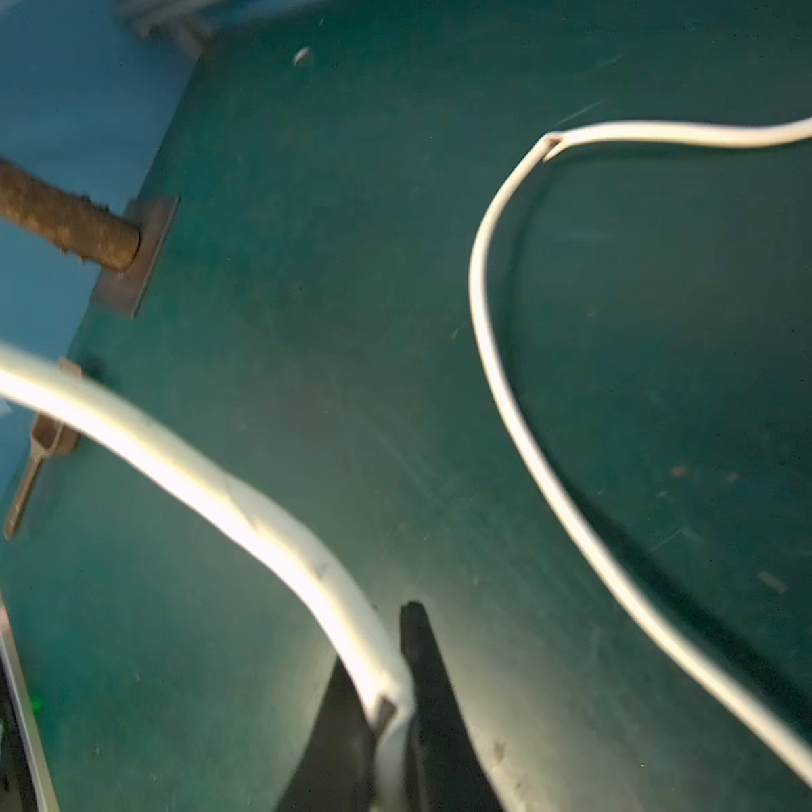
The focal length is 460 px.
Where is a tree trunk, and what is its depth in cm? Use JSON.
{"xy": [88, 232], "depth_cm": 53.3}
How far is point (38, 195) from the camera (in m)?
0.492
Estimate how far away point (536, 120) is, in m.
0.283
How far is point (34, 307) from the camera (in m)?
0.636
